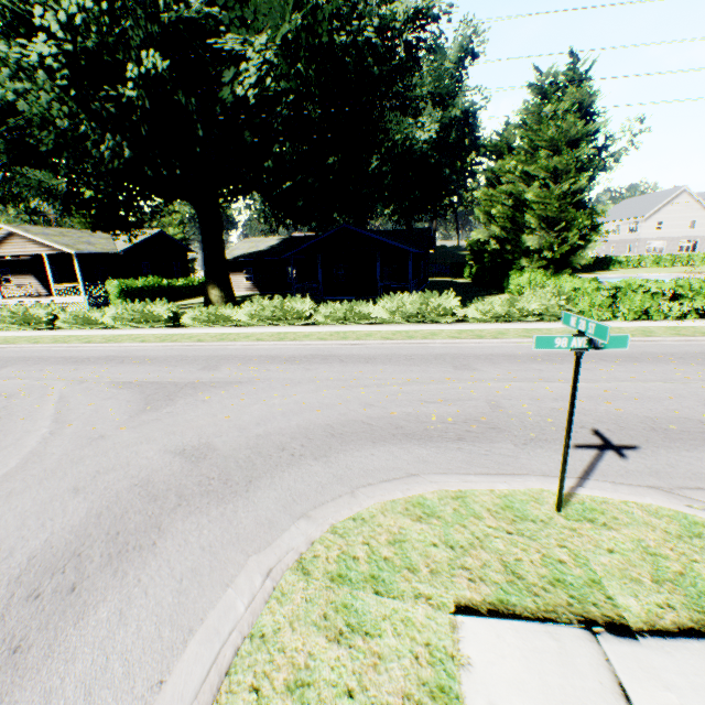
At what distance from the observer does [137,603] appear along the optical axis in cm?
357

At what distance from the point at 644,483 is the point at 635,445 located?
46.6 inches

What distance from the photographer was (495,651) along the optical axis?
2932 mm

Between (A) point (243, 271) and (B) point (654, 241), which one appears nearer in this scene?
(A) point (243, 271)

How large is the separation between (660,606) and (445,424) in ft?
13.3

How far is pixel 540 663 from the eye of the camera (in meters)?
2.83

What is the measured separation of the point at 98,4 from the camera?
39.3ft

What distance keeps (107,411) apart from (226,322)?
33.8ft

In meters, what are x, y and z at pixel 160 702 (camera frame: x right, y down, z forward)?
(-1.51, 2.74, 2.76)

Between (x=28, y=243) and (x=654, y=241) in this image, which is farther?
(x=654, y=241)

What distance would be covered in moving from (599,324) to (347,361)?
8496mm

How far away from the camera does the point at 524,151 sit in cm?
2811

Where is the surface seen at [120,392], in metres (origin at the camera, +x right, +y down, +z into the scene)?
(-6.29, 1.09, 9.55)

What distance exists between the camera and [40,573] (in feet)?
13.0

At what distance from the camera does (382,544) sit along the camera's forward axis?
4.06 metres

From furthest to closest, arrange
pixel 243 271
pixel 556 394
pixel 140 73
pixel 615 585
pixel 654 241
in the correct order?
1. pixel 654 241
2. pixel 243 271
3. pixel 140 73
4. pixel 556 394
5. pixel 615 585

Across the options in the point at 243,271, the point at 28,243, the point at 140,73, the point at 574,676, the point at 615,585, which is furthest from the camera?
the point at 243,271

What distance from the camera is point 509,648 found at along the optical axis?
2951 millimetres

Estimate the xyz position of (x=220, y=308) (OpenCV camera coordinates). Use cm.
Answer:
(-697, -230, 1866)

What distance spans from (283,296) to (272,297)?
3.53ft

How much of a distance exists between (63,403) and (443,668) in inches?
400

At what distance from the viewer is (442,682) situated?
2734 mm

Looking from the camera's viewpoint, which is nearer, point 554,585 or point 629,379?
point 554,585
